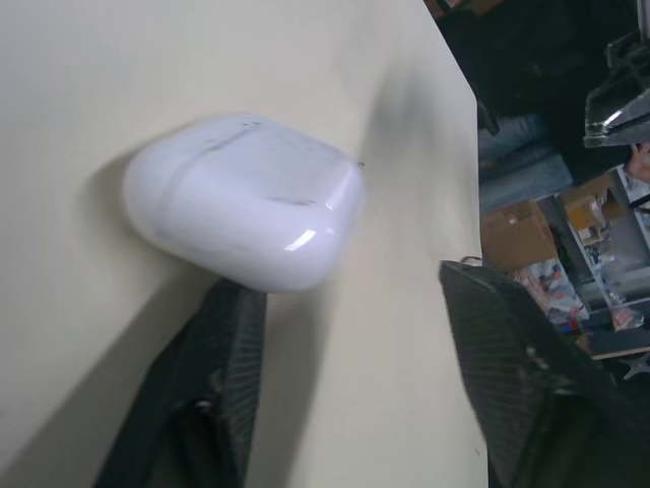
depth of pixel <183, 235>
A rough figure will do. 3 in
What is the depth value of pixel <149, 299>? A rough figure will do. 3 in
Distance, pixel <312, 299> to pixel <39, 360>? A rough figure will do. 3 in
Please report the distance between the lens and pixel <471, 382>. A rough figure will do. 3 in
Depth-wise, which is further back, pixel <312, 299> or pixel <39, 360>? Pixel <312, 299>
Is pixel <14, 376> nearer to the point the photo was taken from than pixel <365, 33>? Yes
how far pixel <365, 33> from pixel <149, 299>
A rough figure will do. 9 in
